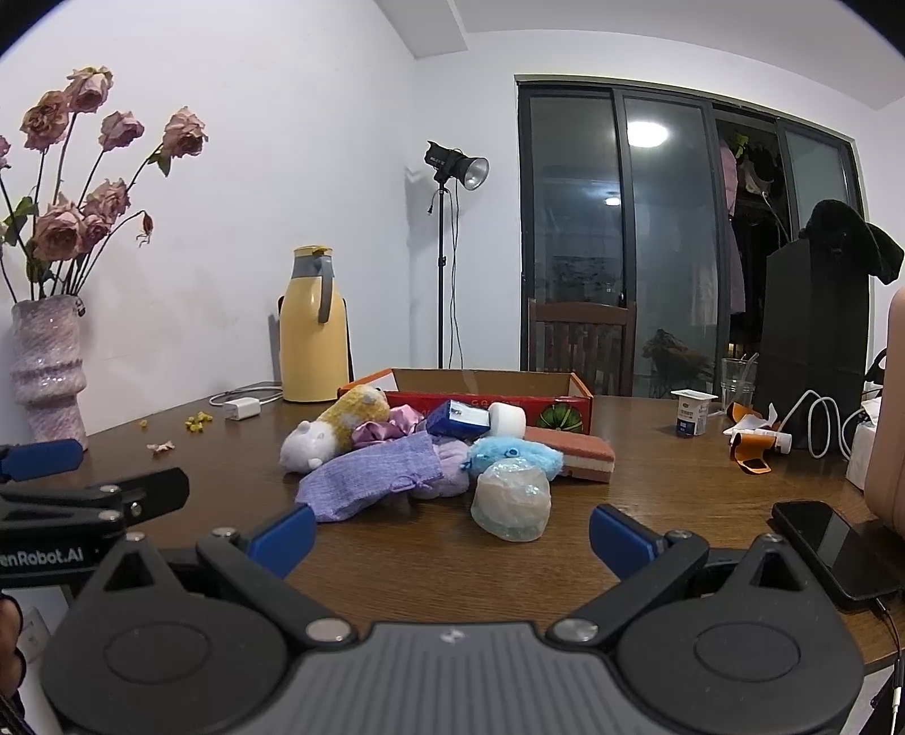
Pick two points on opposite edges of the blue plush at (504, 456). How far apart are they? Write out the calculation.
Real size ≈ 8.4 cm
Opposite edges: (469, 455), (562, 460)
Apparent size = √((562 − 469)² + (460 − 455)²) = 93 px
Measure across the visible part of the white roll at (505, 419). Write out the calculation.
Real size ≈ 3.7 cm
Opposite edges: (490, 418), (526, 422)
Apparent size = √((526 − 490)² + (422 − 418)²) = 36 px
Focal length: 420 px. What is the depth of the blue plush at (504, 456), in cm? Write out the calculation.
Depth = focal length × real size / apparent size = 420 × 8.4 / 93 = 37.9 cm
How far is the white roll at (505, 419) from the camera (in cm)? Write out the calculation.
Depth = focal length × real size / apparent size = 420 × 3.7 / 36 = 43.2 cm
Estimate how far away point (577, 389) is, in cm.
58.6
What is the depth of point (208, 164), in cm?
75.0
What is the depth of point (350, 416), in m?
0.447
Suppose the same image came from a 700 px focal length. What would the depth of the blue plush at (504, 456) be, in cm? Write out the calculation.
Depth = focal length × real size / apparent size = 700 × 8.4 / 93 = 63.2 cm
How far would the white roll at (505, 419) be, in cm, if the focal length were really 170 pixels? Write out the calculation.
Depth = focal length × real size / apparent size = 170 × 3.7 / 36 = 17.5 cm
